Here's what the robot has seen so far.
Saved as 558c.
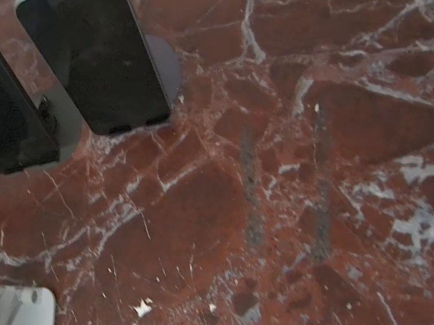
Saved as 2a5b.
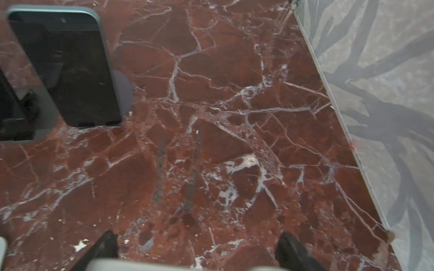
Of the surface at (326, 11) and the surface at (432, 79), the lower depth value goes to the surface at (432, 79).
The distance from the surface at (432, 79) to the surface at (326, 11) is 224 mm.
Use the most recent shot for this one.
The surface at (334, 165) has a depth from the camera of 353 mm.
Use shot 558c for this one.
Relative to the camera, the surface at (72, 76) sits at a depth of 267 mm.
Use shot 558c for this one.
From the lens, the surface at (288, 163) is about 325 mm away.
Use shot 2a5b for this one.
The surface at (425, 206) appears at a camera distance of 343 mm.
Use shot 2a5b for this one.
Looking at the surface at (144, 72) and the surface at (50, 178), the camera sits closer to the surface at (50, 178).
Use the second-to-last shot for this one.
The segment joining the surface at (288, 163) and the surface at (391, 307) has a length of 100 mm.
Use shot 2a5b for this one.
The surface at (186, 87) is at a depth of 335 mm.
